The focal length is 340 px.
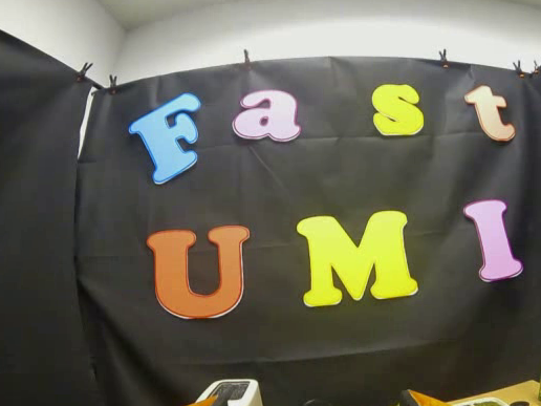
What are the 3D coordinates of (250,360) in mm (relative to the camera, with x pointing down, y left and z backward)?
(493, 70, -842)

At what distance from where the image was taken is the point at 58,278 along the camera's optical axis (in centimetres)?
85.6

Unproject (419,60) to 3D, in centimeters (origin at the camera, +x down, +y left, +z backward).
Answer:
(-69.7, -57.7, -117.3)

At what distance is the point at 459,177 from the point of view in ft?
3.168

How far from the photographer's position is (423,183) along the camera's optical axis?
39.11 inches

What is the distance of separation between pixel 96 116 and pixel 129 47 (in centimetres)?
145.2

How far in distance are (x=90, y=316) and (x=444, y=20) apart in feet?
7.785

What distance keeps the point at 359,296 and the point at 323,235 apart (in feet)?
0.745

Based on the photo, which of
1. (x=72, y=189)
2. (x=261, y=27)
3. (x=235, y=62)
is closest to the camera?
(x=72, y=189)

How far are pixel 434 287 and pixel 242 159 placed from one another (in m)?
0.751

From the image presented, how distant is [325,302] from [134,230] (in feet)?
2.114

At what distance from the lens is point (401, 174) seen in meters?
1.010

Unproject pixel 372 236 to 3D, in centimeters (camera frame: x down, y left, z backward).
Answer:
(10.9, -30.0, -94.8)

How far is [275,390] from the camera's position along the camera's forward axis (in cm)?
79.9

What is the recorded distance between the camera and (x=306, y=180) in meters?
1.045

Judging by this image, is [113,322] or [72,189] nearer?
[113,322]

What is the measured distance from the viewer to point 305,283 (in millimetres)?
919

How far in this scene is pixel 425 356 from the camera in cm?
77.2

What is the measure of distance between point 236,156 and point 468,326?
941 millimetres

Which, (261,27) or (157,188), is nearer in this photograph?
(157,188)

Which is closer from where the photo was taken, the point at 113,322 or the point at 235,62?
the point at 113,322

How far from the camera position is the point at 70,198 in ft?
3.350

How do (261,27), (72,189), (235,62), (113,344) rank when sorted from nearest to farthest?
(113,344)
(72,189)
(235,62)
(261,27)
